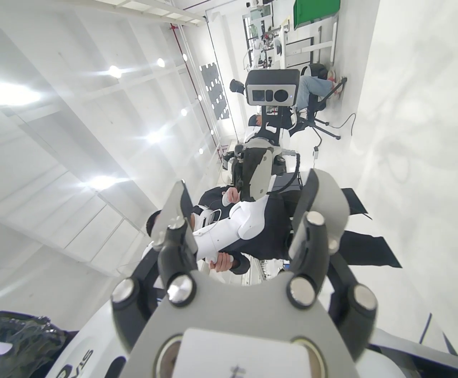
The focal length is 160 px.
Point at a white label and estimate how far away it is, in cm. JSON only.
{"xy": [207, 353], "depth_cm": 4.4}
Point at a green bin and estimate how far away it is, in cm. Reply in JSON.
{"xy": [307, 12], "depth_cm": 175.8}
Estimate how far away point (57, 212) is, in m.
2.719
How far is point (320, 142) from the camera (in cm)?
282.4
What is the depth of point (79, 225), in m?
2.962
